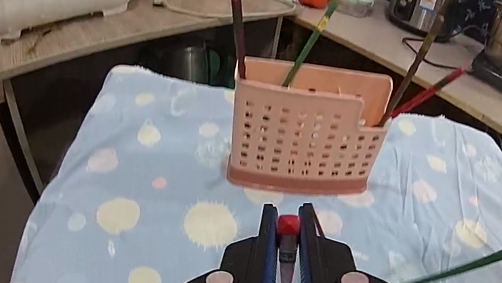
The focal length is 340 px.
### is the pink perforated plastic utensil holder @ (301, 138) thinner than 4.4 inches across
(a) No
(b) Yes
(a) No

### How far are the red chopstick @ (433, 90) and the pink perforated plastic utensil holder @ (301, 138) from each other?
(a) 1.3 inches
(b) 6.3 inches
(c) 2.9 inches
(b) 6.3 inches

